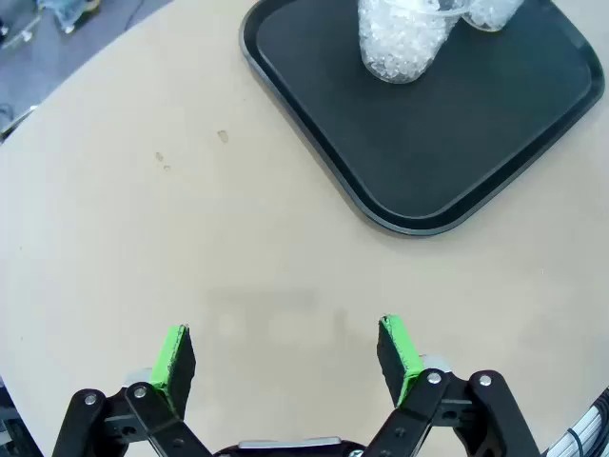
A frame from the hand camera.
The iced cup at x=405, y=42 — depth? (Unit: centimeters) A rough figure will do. Roughly 20 cm.
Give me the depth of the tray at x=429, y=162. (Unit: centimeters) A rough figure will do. Roughly 25 cm.
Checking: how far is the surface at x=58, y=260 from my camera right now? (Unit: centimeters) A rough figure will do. Roughly 26 cm.
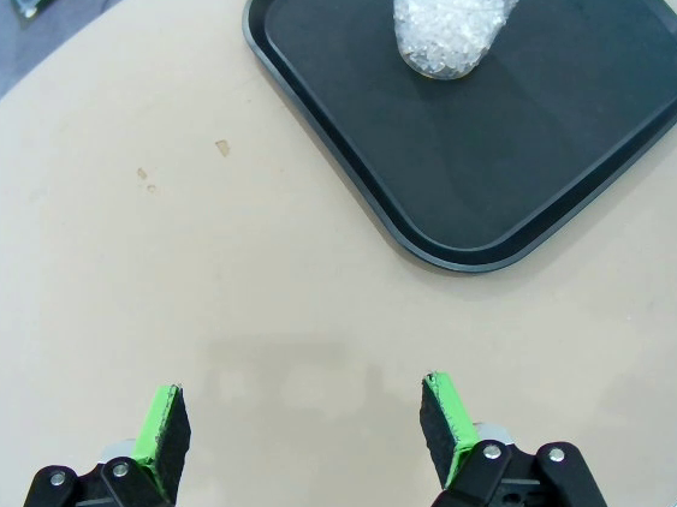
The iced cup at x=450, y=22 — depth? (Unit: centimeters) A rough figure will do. Roughly 20 cm.
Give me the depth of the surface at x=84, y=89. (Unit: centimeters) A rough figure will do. Roughly 28 cm.
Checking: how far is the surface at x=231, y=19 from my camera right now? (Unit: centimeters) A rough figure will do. Roughly 28 cm.
